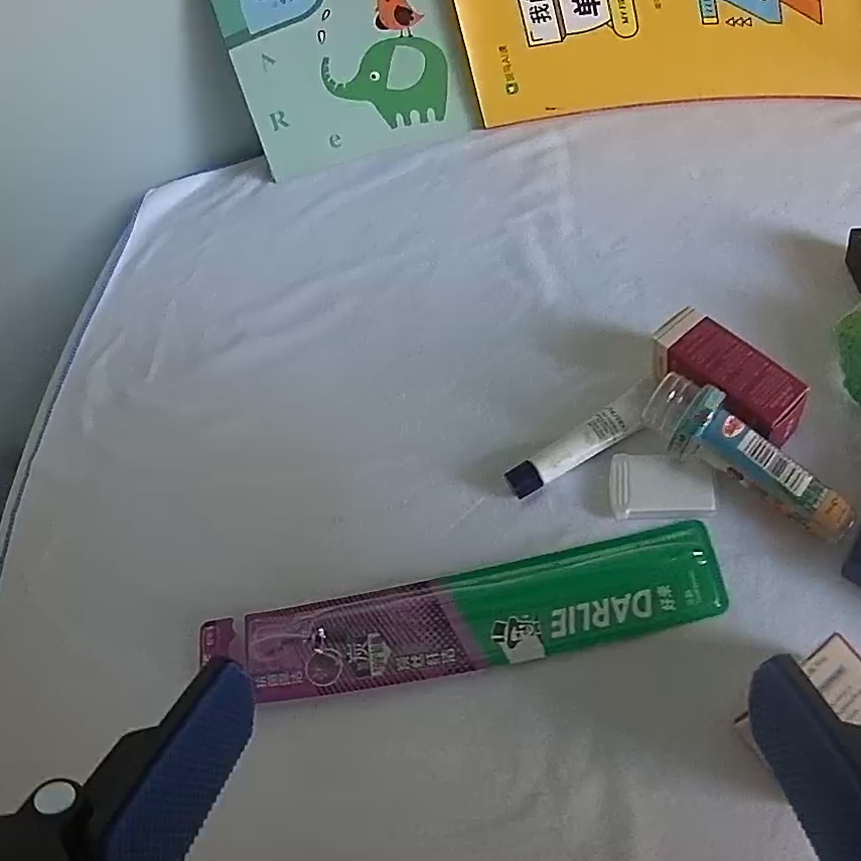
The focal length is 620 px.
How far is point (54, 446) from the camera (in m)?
0.346
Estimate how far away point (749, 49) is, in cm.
35.3
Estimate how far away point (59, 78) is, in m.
0.365
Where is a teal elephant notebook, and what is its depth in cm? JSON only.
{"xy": [349, 64], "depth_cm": 37.8}
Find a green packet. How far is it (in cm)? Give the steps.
Position in the image: (640, 583)
Endpoints: (453, 575), (473, 670)
Span in pixels = √((473 - 453)² + (670 - 575)²) = 97 px
Actual span ≈ 3.8 cm
Depth = focal length × actual span / span in pixels = 620 × 3.8 / 97 = 24.3 cm
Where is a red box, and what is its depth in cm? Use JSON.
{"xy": [697, 346], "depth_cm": 25.1}
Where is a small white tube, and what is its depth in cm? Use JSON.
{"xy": [618, 419], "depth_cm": 26.5}
